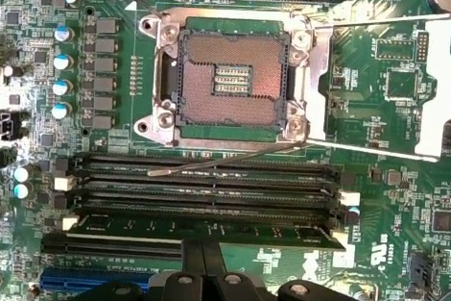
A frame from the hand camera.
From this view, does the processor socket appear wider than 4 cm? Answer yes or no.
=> yes
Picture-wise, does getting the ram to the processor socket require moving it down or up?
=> up
